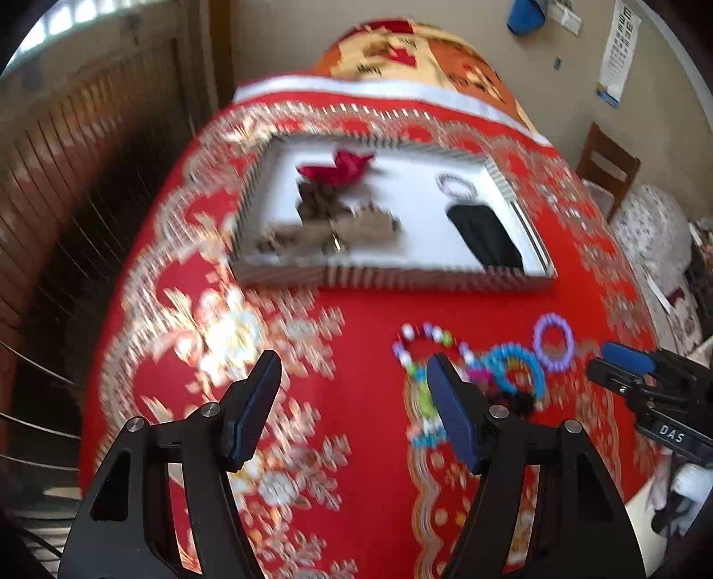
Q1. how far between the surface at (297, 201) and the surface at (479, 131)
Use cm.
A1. 39.2 cm

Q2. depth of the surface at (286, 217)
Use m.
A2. 0.278 m

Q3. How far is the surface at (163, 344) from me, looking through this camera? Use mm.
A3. 195 mm

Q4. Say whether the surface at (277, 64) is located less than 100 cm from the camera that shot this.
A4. yes

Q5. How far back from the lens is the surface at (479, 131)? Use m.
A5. 0.423 m

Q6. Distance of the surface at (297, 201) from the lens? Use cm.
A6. 29.1 cm

